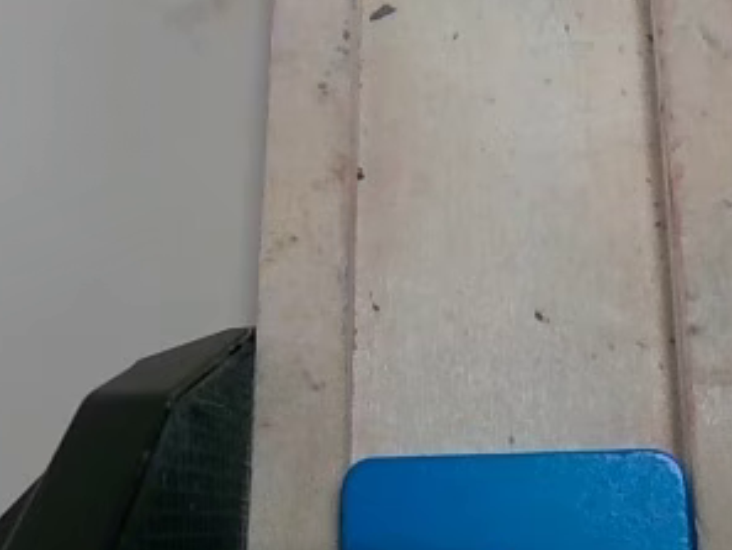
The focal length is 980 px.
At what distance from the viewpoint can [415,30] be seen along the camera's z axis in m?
0.112

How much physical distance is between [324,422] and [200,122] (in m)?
0.040

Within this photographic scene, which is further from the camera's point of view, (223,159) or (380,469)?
(223,159)

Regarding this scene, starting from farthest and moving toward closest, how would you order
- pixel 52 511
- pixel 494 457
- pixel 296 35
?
1. pixel 296 35
2. pixel 494 457
3. pixel 52 511

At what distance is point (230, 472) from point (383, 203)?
33 mm

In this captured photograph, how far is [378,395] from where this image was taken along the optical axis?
9.8cm

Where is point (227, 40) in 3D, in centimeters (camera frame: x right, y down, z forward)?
(-1.6, -2.8, 11.8)

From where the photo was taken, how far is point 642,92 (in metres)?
0.105

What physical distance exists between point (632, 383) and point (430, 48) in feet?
0.147

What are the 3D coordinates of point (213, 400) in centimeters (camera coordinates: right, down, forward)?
(-1.3, 1.1, 8.9)

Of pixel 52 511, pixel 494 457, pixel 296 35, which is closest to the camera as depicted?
pixel 52 511

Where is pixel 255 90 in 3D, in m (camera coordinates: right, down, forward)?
(-0.013, -0.021, 0.115)

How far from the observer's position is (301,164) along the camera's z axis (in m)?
0.107

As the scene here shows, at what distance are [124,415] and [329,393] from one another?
24 millimetres

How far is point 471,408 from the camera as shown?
3.80 inches

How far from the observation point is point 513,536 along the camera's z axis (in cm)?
8.7

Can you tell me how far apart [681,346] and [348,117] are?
1.73 inches

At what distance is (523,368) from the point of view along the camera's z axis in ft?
0.319

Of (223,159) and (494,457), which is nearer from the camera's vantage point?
(494,457)

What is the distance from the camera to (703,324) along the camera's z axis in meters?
0.094

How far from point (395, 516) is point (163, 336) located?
0.035 metres

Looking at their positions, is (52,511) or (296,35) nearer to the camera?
(52,511)

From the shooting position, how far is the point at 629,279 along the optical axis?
0.323ft
